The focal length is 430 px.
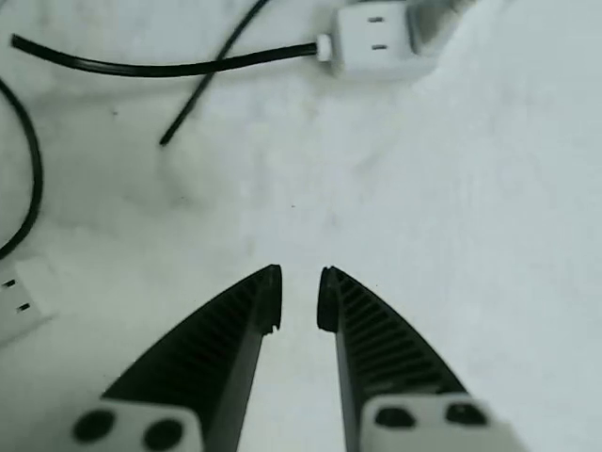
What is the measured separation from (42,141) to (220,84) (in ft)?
0.29

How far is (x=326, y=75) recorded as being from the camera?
207 millimetres

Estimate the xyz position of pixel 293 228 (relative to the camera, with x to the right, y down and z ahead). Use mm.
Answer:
(-1, 4, 209)

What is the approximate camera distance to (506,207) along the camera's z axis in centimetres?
21.1

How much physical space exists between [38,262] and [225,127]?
110 mm

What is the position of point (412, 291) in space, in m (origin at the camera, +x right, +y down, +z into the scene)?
(0.057, 0.035, 0.211)

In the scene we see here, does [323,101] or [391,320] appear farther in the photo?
[323,101]

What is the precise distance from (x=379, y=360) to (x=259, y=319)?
3.6 cm

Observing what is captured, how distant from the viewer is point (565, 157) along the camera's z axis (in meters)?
0.21

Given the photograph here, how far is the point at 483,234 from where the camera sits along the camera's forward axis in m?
0.21

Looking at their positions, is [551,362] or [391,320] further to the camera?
[551,362]

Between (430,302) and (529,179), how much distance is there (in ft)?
0.25

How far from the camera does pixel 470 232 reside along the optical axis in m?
0.21

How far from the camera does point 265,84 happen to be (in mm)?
207

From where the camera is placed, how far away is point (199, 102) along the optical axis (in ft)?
0.68

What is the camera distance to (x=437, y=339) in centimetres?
21.1

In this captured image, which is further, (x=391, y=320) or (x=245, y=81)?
(x=245, y=81)
